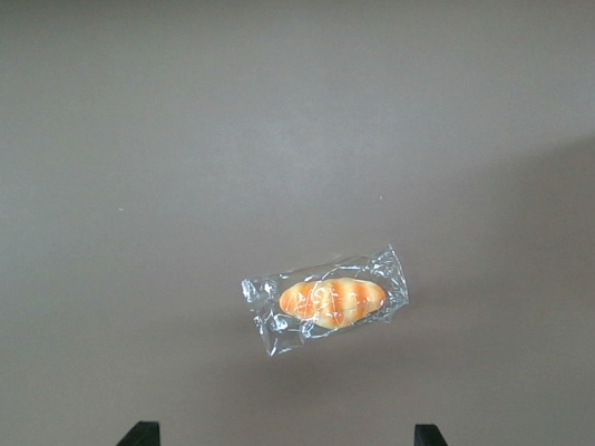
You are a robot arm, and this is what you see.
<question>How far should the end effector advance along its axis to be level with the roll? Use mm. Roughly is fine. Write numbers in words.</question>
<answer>Three hundred sixty-eight millimetres</answer>
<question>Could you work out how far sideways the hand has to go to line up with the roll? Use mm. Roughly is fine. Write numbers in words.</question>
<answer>Right: thirty-two millimetres</answer>
